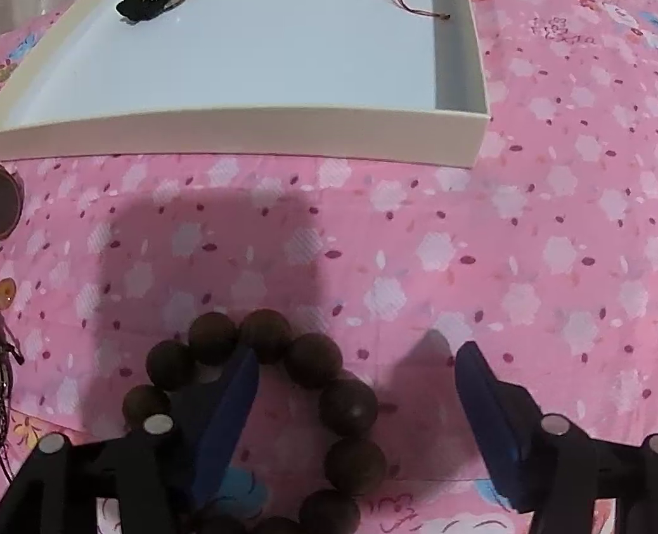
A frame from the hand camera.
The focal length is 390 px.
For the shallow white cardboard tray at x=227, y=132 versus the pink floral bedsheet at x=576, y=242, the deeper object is the shallow white cardboard tray.
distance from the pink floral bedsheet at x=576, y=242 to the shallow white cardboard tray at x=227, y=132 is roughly 15.9 cm
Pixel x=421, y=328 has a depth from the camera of 13.7 cm.
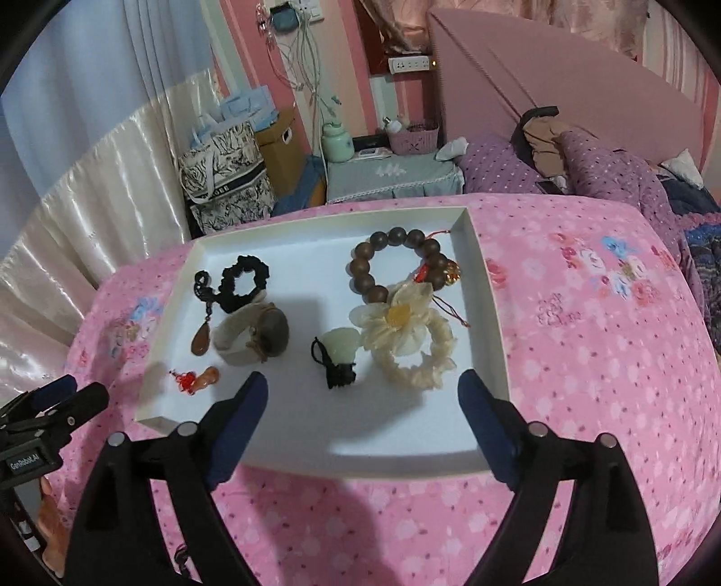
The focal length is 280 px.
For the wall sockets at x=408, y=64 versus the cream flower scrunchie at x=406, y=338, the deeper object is the wall sockets.
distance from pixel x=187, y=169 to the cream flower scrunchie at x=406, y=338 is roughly 76.9 cm
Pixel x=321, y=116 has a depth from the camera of 90.7 cm.
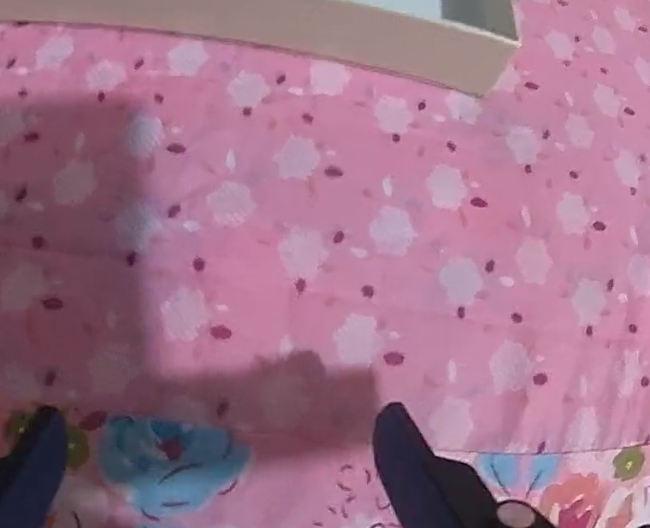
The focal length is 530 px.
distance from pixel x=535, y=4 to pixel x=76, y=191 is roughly 21.8 cm
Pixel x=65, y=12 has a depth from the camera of 16.6 cm.
